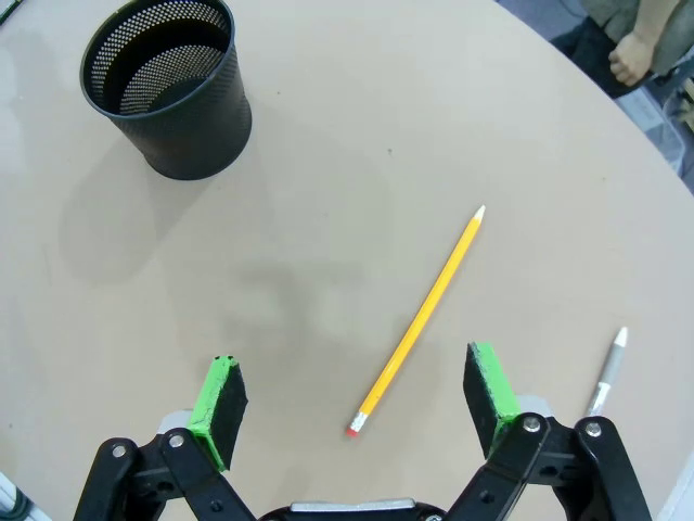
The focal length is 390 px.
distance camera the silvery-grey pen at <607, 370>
26.8cm.
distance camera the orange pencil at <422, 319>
25.0cm.
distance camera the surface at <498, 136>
27.5cm.
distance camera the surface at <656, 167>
30.2cm.
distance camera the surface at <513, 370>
26.1cm.
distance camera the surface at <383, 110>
26.3cm.
